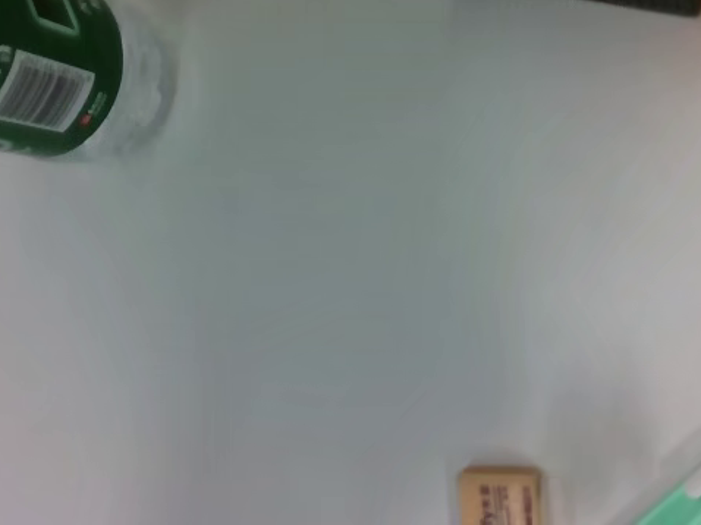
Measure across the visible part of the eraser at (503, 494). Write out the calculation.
True size: about 2.2 cm
Edge pixels: (456, 494), (541, 494)
Apparent size = 541 - 456 = 85 px
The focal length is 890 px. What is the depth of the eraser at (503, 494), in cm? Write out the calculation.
Distance from the camera = focal length * true size / apparent size = 890 * 2.2 / 85 = 23.0 cm
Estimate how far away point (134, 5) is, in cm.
31.4
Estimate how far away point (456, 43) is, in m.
0.26
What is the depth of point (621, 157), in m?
0.24
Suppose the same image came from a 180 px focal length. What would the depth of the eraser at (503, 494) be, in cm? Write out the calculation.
Distance from the camera = focal length * true size / apparent size = 180 * 2.2 / 85 = 4.7 cm
